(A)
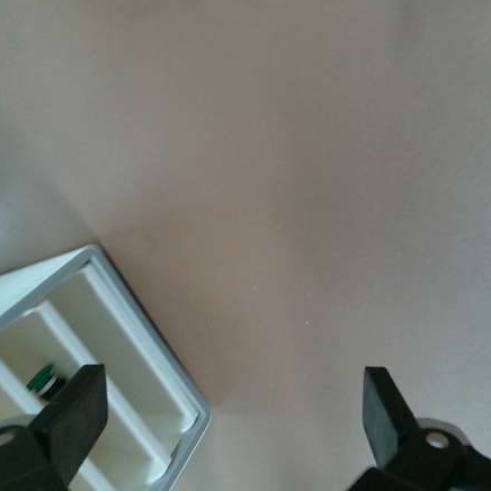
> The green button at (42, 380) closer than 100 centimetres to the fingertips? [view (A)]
Yep
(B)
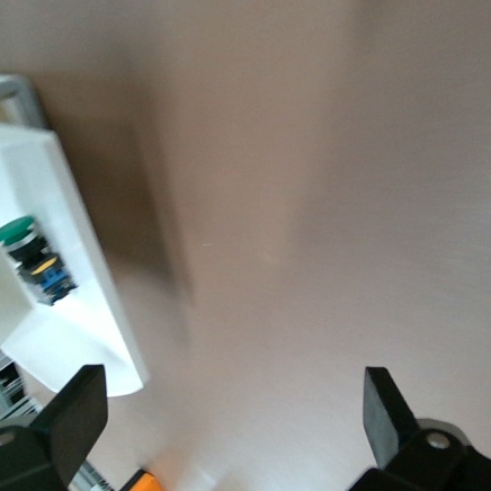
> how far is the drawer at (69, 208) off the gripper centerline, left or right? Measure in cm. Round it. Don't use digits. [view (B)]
Left by fourteen centimetres
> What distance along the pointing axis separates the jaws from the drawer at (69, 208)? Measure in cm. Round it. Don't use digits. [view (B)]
Eighteen centimetres
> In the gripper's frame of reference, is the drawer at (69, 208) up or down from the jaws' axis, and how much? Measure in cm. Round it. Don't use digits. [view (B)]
Up by six centimetres
